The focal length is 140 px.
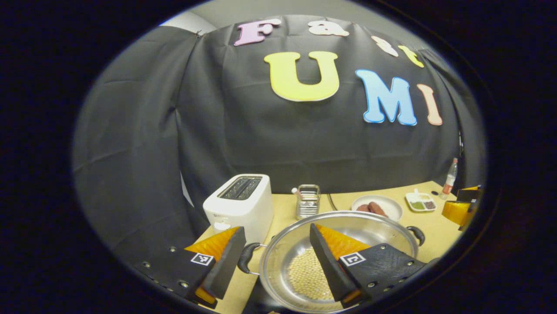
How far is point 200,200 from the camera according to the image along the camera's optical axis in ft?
2.442

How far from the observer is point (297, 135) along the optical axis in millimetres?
582

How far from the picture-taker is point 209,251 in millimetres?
79

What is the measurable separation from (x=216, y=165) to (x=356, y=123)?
28.20 inches

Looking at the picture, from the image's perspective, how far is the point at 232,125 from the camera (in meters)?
0.601

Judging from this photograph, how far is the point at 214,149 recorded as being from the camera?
2.113 feet

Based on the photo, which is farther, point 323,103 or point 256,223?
point 323,103

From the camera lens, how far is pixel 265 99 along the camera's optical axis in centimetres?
55.3

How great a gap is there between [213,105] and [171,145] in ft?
1.065

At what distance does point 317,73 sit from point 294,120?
0.938ft

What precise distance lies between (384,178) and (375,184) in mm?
61

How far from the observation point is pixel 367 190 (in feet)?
2.021

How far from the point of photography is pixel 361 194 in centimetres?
57.9

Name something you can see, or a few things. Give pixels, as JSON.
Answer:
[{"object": "induction cooktop", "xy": [261, 301]}]

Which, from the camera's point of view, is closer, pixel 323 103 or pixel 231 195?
pixel 231 195

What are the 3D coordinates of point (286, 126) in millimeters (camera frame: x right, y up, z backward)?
(35, 163, -576)

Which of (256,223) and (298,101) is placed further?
(298,101)

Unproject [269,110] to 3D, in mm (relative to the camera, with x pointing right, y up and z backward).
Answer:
(-42, 244, -564)
